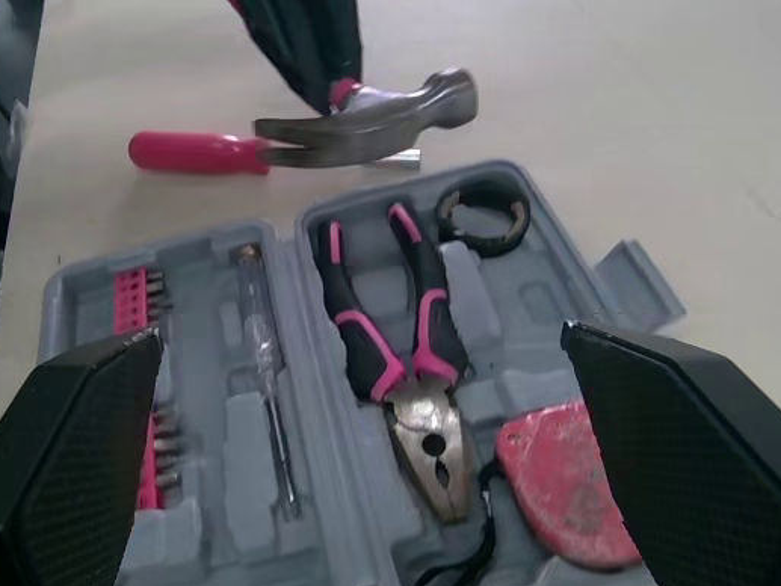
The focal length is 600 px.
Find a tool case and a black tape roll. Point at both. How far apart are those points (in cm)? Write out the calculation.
Tool case: at (221, 573), depth ~ 21.6 cm
Black tape roll: at (496, 195), depth ~ 29.2 cm
Offset in the image plane ~ 19.6 cm
Depth offset = 29.2 - 21.6 = 7.6 cm
Total distance = sqrt(offset in the image plane**2 + depth offset**2) = sqrt(19.6**2 + 7.6**2) = 21.0 cm
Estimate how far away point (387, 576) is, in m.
0.195
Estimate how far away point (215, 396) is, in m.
0.258
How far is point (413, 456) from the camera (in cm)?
21.8
